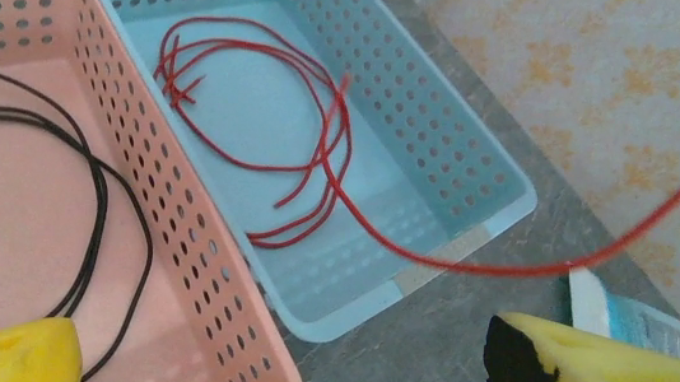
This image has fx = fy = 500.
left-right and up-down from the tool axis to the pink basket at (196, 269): 4.4 cm left / 9.8 cm down.
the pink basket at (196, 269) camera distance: 26.6 cm.
